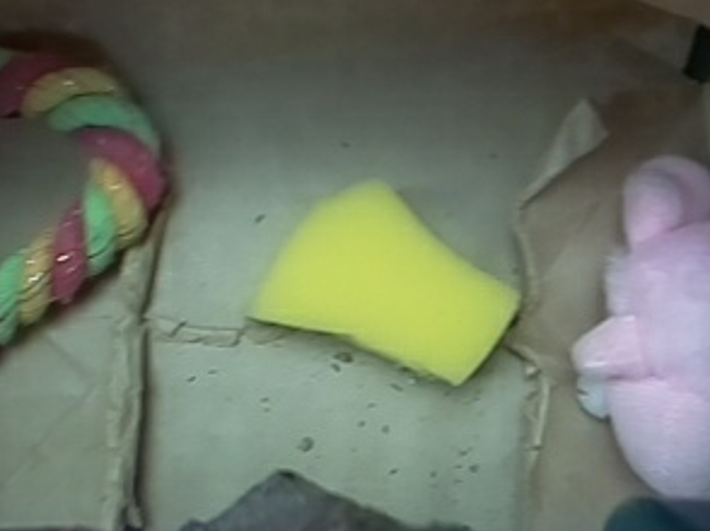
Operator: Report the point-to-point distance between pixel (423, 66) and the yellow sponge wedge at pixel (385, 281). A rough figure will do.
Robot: Roughly 7cm
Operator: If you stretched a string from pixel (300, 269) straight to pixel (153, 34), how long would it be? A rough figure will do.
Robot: Roughly 8cm
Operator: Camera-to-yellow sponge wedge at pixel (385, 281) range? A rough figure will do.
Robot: Roughly 19cm
